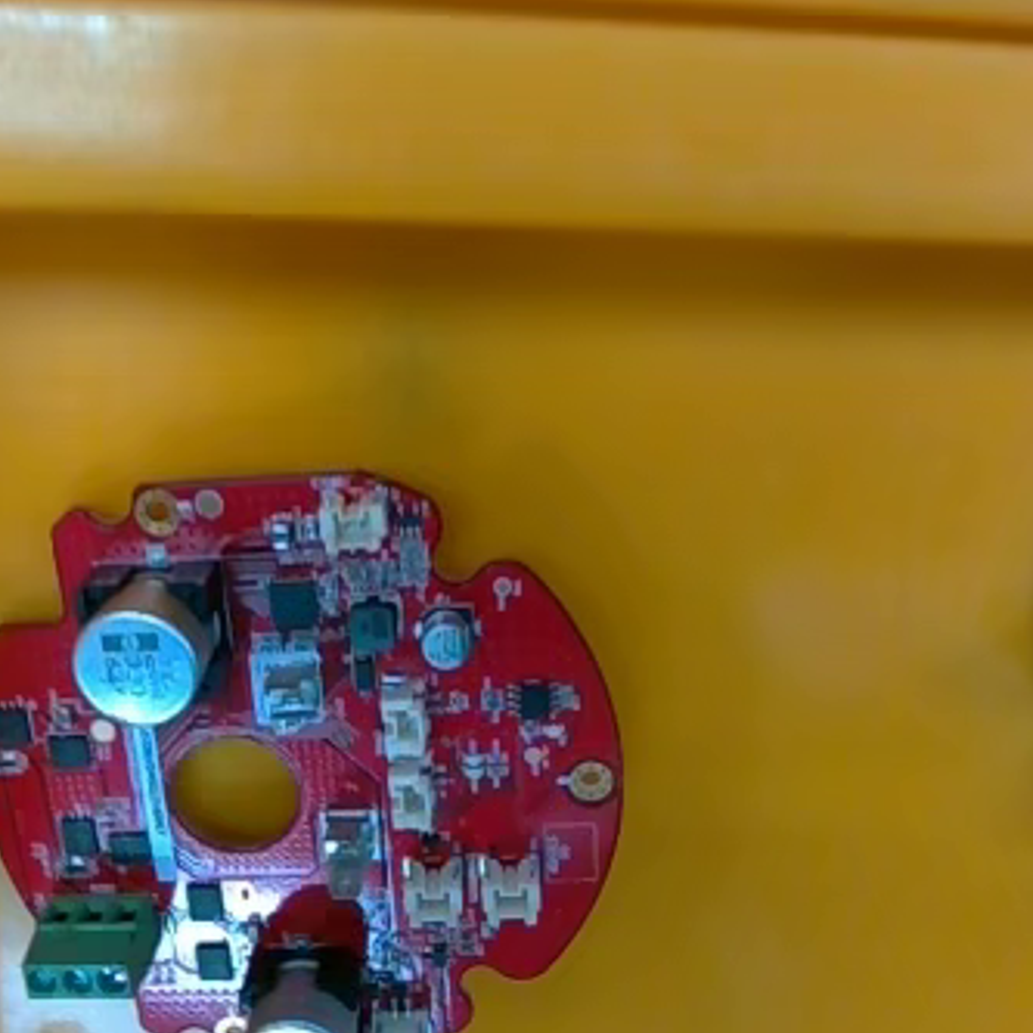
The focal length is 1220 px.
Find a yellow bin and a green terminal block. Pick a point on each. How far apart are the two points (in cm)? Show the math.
Yellow bin: pixel (742, 153), depth ~ 9.5 cm
Green terminal block: pixel (97, 944), depth ~ 17.1 cm
Offset in the image plane ~ 10.8 cm
Depth offset = 17.1 - 9.5 = 7.6 cm
Distance = sqrt(offset in the image plane**2 + depth offset**2) = sqrt(10.8**2 + 7.6**2) = 13.2 cm
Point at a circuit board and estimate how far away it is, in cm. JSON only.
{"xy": [469, 773], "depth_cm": 16.8}
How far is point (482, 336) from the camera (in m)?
0.162
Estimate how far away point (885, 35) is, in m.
0.093
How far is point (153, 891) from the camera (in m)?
0.179
